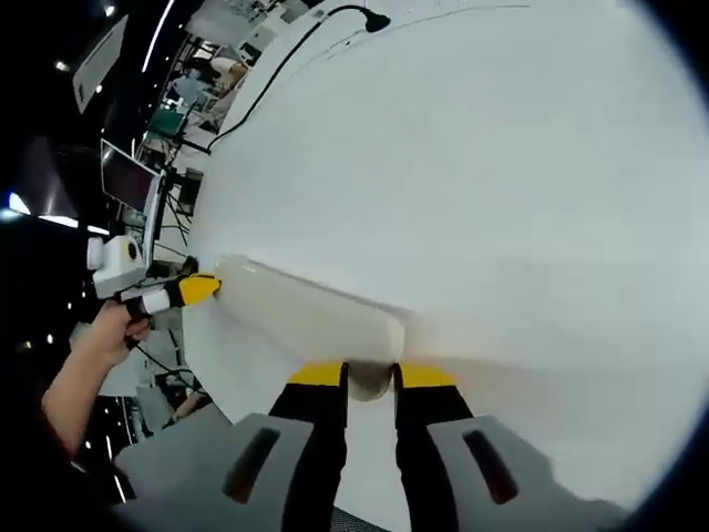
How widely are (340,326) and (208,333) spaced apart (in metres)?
0.33

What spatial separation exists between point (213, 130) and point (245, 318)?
2.35 metres

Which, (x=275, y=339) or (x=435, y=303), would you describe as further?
(x=275, y=339)

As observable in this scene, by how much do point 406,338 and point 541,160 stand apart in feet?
0.46

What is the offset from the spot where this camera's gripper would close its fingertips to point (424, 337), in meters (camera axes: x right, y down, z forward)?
(0.023, -0.008, 0.004)

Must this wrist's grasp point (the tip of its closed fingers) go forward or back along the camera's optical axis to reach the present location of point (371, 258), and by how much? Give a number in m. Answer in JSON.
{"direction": "forward", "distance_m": 0.033}

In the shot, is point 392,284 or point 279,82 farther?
point 279,82

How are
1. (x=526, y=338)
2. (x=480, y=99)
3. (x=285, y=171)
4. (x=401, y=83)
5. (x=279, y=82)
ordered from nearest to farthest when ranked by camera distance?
(x=526, y=338), (x=480, y=99), (x=401, y=83), (x=285, y=171), (x=279, y=82)

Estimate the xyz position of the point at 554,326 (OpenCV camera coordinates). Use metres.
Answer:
(0.100, 0.036, 0.091)

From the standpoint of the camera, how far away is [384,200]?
16.1cm

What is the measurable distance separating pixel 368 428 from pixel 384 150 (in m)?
0.21

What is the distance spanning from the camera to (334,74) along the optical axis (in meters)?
0.23

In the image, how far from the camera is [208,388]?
1.049 feet

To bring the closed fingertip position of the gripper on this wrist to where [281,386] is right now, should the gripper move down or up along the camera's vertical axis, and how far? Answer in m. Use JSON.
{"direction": "down", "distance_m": 0.071}

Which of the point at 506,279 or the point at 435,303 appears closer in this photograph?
the point at 506,279

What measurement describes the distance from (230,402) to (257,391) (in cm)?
11.1

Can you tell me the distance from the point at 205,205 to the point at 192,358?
0.35 meters

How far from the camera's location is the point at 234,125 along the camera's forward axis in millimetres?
400

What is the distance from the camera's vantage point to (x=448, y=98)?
0.467ft

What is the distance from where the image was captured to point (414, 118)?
0.16 m

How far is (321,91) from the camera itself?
0.771 feet

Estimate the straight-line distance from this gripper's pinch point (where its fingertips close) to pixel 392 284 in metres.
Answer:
0.04

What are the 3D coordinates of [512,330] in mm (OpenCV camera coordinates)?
(78, 39, 105)

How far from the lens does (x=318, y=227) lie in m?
0.19

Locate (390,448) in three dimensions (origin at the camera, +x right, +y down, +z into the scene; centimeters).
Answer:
(1.7, 13.9, 12.9)

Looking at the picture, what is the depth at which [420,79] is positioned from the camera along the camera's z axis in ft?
0.52

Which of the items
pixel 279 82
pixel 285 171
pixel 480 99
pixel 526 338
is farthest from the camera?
pixel 279 82
